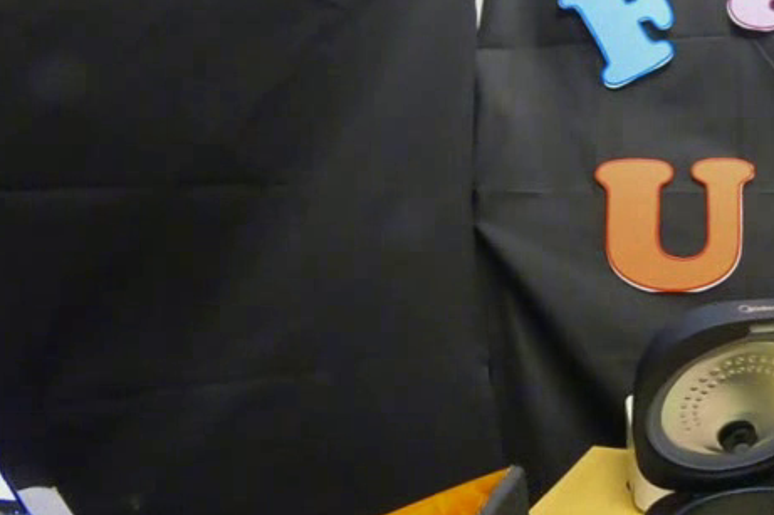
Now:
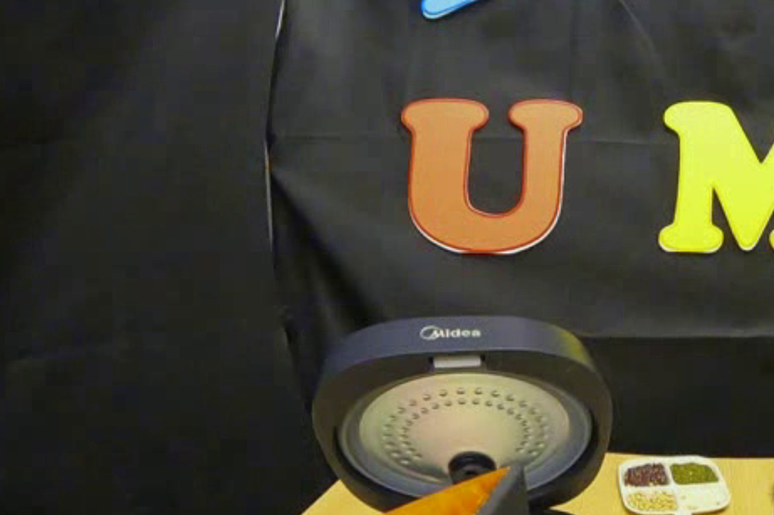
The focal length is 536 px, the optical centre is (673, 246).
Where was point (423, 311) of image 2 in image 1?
[621, 342]
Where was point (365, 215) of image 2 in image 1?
[565, 262]
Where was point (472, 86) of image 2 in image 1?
[656, 147]
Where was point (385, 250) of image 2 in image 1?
[585, 292]
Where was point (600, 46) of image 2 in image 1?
[761, 109]
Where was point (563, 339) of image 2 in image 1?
out of view
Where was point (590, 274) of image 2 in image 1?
hidden
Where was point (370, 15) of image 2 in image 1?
[554, 84]
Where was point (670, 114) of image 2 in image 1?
out of view
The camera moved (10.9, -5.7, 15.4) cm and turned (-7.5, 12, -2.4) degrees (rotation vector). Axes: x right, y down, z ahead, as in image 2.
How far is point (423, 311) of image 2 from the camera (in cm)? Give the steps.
Match in image 1: (621, 342)
Lens distortion: too large to triangulate
Depth by eye: about 85.3 cm
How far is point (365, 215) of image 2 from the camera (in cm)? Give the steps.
Match in image 1: (565, 262)
Lens distortion: too large to triangulate
Depth by eye: about 82.3 cm
